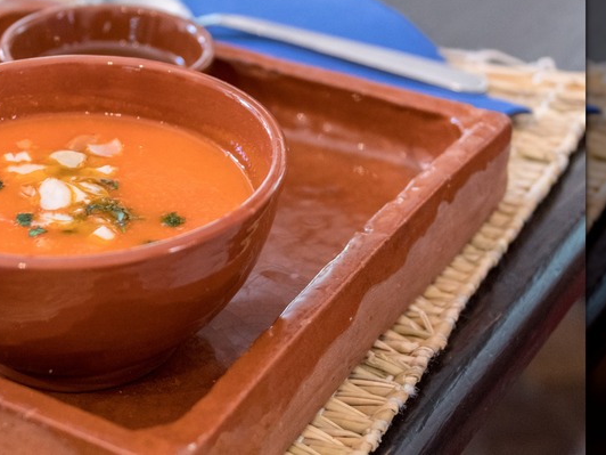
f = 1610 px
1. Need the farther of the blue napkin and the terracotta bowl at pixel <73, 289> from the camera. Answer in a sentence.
The blue napkin is farther.
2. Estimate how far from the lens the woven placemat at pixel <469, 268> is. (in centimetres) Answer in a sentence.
It's about 58.8 cm away.
